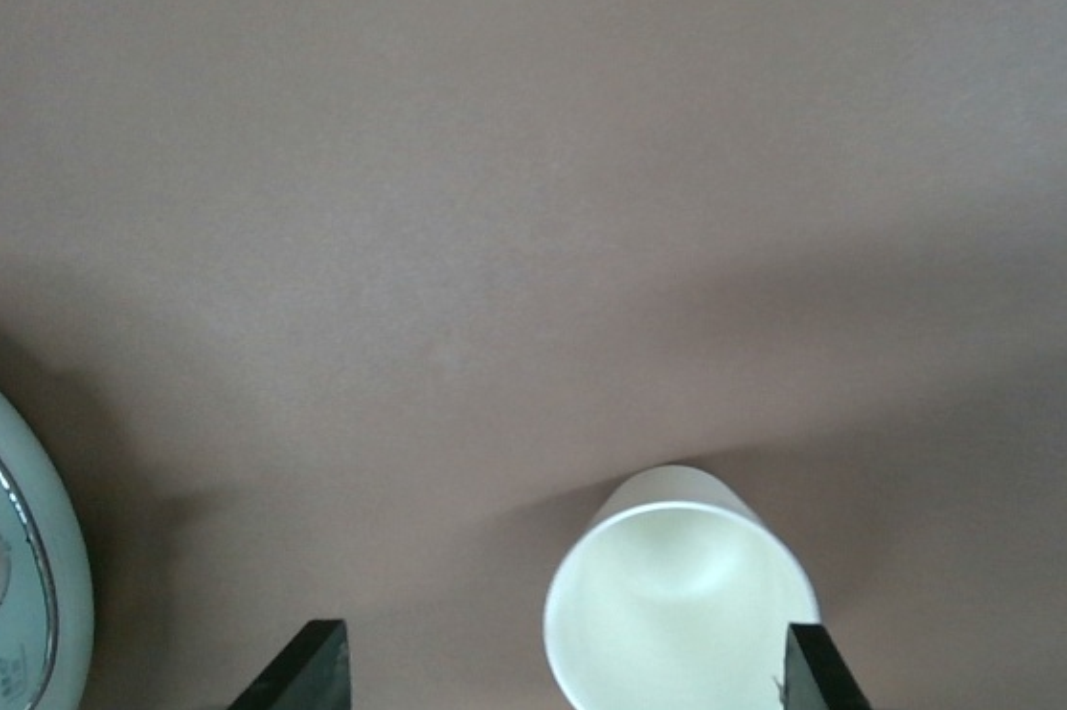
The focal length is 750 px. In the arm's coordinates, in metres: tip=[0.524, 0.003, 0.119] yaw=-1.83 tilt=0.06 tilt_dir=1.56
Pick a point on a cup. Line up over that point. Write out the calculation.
Cup: at (673, 599)
Going straight down, the gripper lands at: (605, 510)
Offset right in the image ≈ 0.026 m
Offset up in the image ≈ -0.035 m
Image right, in the arm's axes = (cos(yaw), sin(yaw)) = (cos(-1.83), sin(-1.83)) = (-0.256, -0.967)
Image up, in the arm's axes = (-sin(yaw), cos(yaw)) = (0.967, -0.256)
Move = offset right · image right + offset up · image up = 0.026 · (-0.256, -0.967) + (-0.035) · (0.967, -0.256) = (-0.041, -0.016) m
Target = tip + move = (0.524, 0.003) + (-0.041, -0.016) = (0.483, -0.013) m
Length of the move = √((-0.041)² + (-0.016)²) = 0.044 m
Already lined up (within 0.02 m)? 0.044 ≥ 0.02, so no
